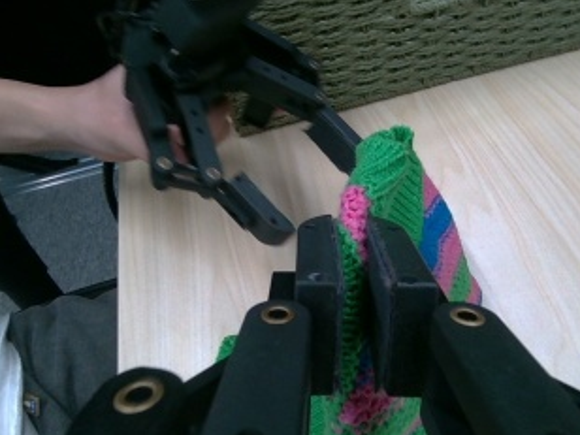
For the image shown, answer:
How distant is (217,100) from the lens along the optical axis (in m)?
0.25

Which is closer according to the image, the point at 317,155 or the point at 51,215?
the point at 317,155

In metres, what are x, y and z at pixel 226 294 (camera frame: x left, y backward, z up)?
(0.041, -0.271, -0.051)

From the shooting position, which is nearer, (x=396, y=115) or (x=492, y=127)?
(x=492, y=127)

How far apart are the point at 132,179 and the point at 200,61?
6.46 inches

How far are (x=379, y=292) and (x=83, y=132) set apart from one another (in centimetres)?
24.8

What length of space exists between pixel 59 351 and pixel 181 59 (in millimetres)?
295

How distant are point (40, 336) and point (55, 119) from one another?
221mm

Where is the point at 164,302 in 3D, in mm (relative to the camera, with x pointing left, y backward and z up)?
(83, -276, -56)

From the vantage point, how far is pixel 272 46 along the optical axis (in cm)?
23.7

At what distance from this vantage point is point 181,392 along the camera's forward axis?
0.187 ft

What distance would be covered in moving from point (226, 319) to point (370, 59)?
0.721ft

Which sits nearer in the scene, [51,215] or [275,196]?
[275,196]

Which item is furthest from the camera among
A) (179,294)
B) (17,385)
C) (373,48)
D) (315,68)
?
(17,385)

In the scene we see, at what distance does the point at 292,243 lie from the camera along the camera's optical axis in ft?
0.94

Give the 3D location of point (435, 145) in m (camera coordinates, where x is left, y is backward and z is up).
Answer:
(-0.113, -0.313, 0.055)

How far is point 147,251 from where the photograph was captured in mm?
301

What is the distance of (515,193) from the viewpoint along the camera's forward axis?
10.90 inches

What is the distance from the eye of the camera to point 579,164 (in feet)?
0.92

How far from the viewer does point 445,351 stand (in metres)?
0.06

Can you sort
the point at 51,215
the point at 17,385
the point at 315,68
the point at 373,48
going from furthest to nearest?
the point at 51,215
the point at 17,385
the point at 373,48
the point at 315,68

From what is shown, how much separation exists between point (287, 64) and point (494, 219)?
16.8 cm

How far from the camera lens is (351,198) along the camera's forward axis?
0.357 ft
